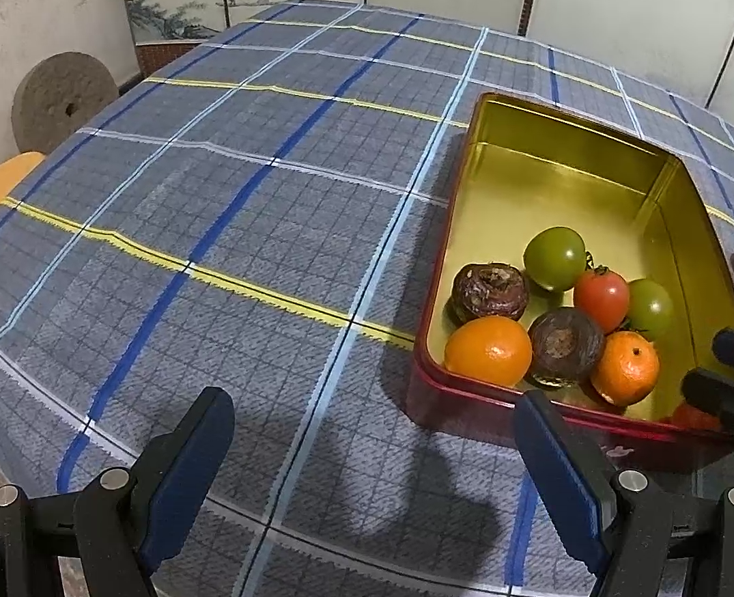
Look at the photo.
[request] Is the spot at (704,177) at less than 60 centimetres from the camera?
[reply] yes
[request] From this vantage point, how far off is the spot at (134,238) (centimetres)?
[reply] It's roughly 24.4 centimetres from the lens.
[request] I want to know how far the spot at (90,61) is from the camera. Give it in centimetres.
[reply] About 110.5 centimetres from the camera.
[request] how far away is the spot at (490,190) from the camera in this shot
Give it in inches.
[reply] That's 11.1 inches.
